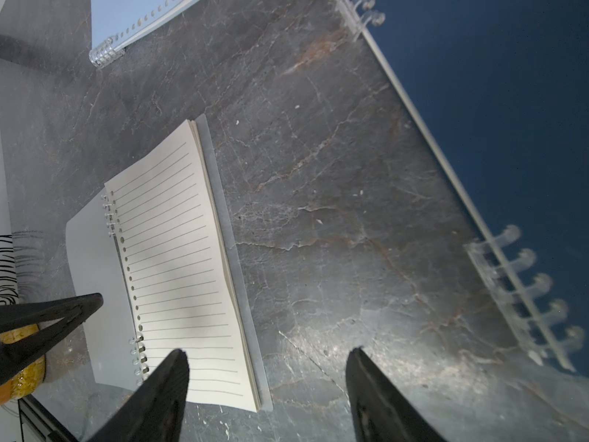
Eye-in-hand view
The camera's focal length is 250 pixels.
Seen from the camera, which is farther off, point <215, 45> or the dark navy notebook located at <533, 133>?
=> point <215, 45>
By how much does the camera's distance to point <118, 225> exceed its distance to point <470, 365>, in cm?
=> 13.1
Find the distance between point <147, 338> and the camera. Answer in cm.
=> 24.1
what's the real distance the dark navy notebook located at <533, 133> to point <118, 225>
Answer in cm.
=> 32.4
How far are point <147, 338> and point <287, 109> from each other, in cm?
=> 24.8
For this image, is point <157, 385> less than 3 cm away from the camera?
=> nope
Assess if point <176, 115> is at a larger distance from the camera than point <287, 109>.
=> yep
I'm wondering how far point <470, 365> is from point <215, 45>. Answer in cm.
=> 23.4
